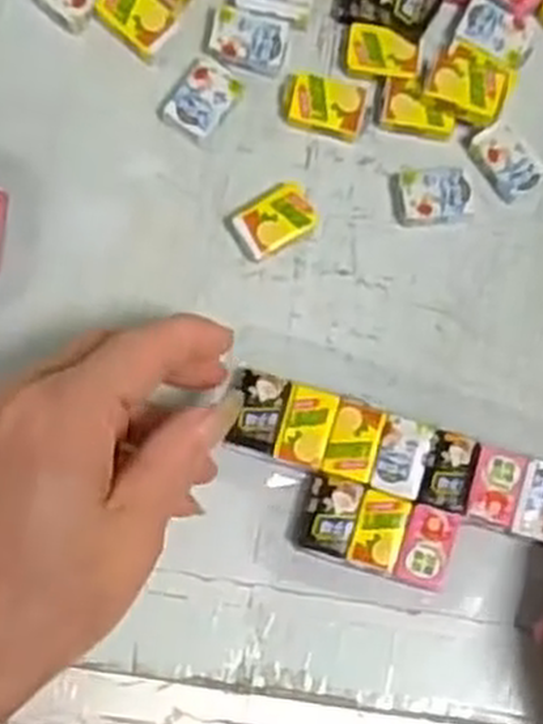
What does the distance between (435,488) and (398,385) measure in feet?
0.13

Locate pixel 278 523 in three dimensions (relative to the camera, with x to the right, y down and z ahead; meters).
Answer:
(0.002, 0.054, 0.344)

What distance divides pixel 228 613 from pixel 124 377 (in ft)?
0.32

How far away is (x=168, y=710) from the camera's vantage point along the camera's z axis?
0.33m

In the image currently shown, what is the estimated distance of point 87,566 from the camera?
27.1cm

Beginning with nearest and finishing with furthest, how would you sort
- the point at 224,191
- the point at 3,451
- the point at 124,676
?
the point at 3,451 < the point at 124,676 < the point at 224,191

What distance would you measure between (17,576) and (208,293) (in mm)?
132

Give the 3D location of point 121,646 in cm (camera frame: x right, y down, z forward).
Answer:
(-5.0, 9.4, 33.4)

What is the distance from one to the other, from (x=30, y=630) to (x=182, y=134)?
18.5 cm

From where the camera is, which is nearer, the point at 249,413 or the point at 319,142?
the point at 249,413

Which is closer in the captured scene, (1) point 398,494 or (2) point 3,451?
(2) point 3,451

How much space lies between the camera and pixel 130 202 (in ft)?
1.21

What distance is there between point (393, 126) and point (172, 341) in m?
0.12

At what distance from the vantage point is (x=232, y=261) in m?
0.36

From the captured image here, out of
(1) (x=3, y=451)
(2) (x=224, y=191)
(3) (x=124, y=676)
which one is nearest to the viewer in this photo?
(1) (x=3, y=451)

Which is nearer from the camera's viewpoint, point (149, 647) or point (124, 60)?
point (149, 647)

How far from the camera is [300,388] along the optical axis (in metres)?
0.35

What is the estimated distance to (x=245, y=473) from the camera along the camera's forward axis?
34.5 cm

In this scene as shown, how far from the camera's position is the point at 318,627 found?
33.8 centimetres

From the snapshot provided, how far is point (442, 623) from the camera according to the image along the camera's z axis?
34.0cm

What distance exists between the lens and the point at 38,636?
0.26 m

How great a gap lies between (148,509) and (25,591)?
0.142 feet

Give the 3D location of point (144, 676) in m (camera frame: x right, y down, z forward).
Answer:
(-0.042, 0.103, 0.331)
